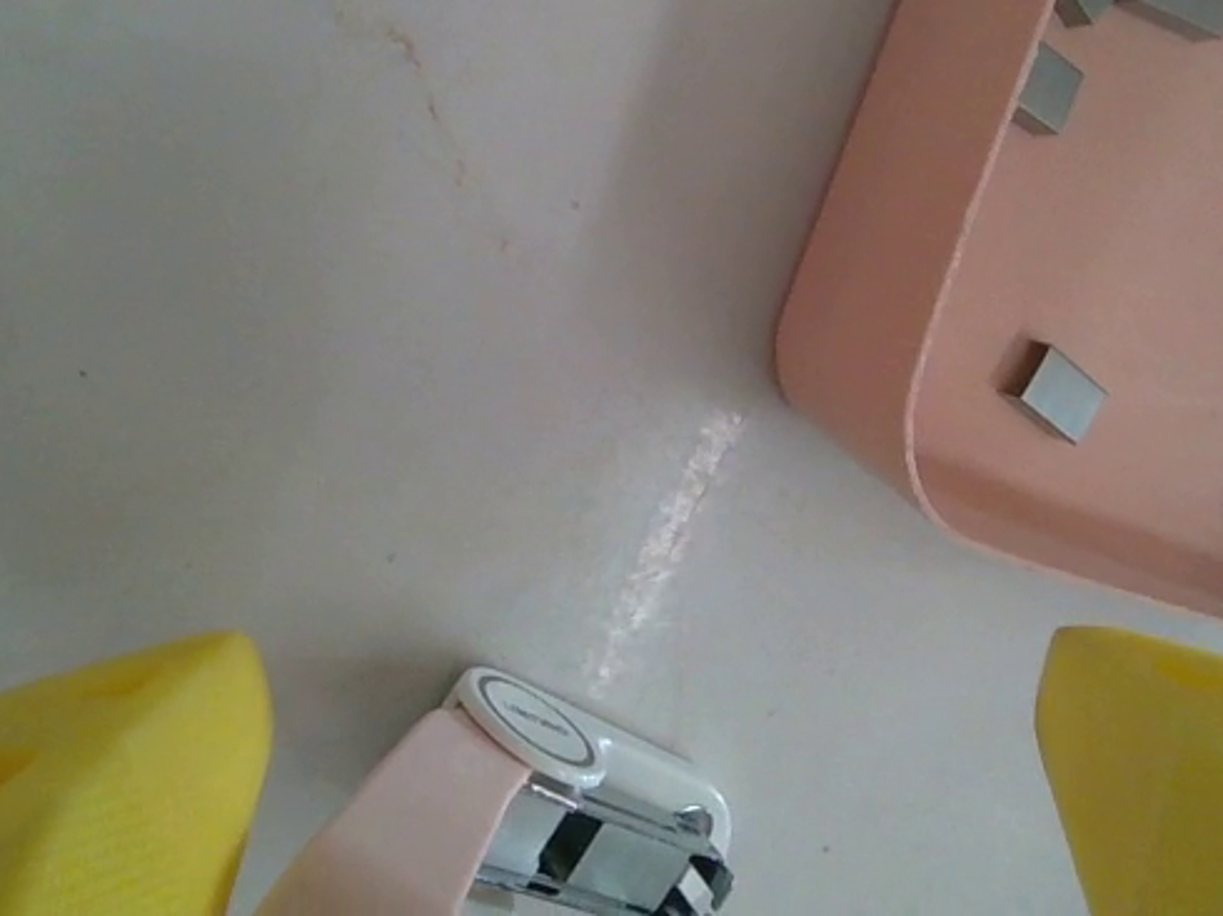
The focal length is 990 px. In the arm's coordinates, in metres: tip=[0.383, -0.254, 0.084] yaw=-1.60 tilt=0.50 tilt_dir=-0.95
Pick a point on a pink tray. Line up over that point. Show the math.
Pink tray: at (1216, 240)
Going straight down, the gripper lands at: (487, 486)
Gap right in the image ≈ 0.160 m
Gap up in the image ≈ 0.031 m
Image right, in the arm's axes = (cos(yaw), sin(yaw)) = (cos(-1.60), sin(-1.60)) = (-0.029, -1.000)
Image up, in the arm's axes = (-sin(yaw), cos(yaw)) = (1.000, -0.029)
Move = gap right × image right + gap up × image up = 0.160 × (-0.029, -1.000) + 0.031 × (1.000, -0.029) = (0.026, -0.161) m
New position = tip + move = (0.383, -0.254) + (0.026, -0.161) = (0.409, -0.415) m
Length of the move = √(0.026² + (-0.161)²) = 0.163 m
Lined up before the move (within 0.02 m)? 0.163 ≥ 0.02, so no
